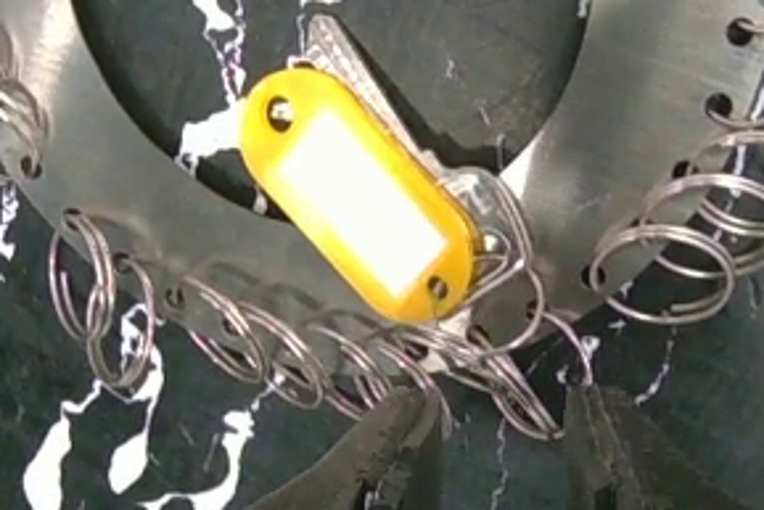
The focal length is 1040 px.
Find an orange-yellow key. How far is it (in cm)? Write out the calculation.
Position in the image: (360, 196)
Opposite edges: (255, 89), (460, 302)
Size in pixels = sqrt((460 - 255)**2 + (302 - 89)**2) = 296 px
True size ~ 4.8 cm
Distance from the camera = focal length * true size / size in pixels = 1040 * 4.8 / 296 = 16.9 cm
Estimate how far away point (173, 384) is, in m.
0.198
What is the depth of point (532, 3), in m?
0.163
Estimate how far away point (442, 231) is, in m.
0.167
